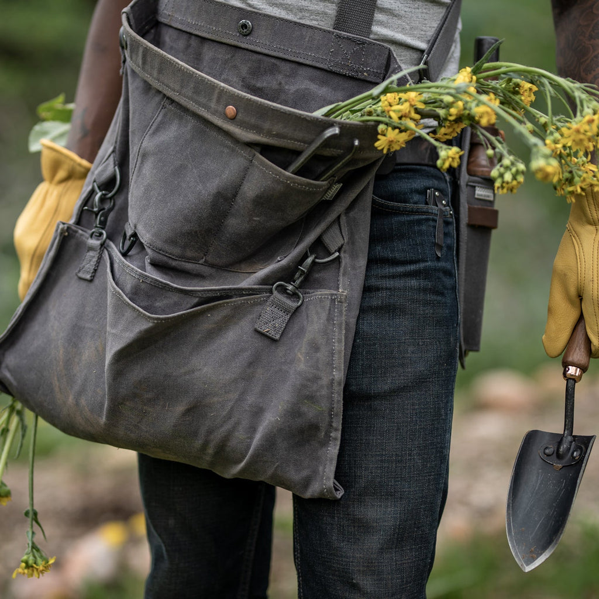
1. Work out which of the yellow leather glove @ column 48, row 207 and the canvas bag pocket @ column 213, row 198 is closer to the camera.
the canvas bag pocket
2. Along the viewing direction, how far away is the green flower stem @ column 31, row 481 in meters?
1.319 metres
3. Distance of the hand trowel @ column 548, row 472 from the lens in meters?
1.169 metres
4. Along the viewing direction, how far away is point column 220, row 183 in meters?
1.072 metres
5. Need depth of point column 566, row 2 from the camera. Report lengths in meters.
1.209 metres
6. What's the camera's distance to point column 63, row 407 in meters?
1.163 metres
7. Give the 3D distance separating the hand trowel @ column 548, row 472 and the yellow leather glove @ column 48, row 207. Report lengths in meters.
0.674 metres
